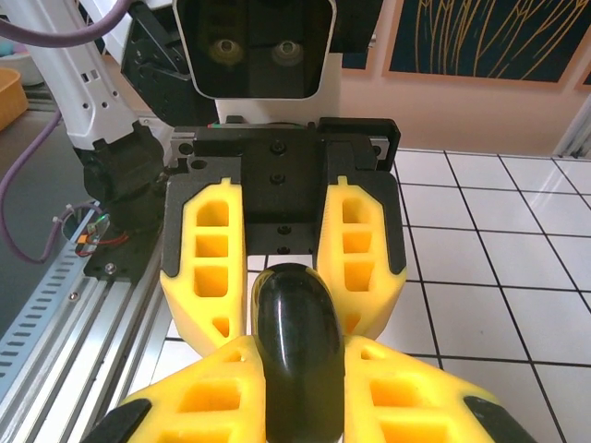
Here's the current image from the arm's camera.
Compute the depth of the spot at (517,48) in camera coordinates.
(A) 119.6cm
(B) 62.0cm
(B) 62.0cm

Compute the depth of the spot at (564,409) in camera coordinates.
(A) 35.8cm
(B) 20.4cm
(A) 35.8cm

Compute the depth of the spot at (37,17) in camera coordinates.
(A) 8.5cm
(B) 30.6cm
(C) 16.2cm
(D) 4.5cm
(B) 30.6cm

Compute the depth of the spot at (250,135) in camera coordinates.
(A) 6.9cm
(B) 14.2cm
(B) 14.2cm

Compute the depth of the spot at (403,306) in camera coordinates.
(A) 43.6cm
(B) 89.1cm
(A) 43.6cm

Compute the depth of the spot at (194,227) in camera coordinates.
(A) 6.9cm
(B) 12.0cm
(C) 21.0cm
(B) 12.0cm

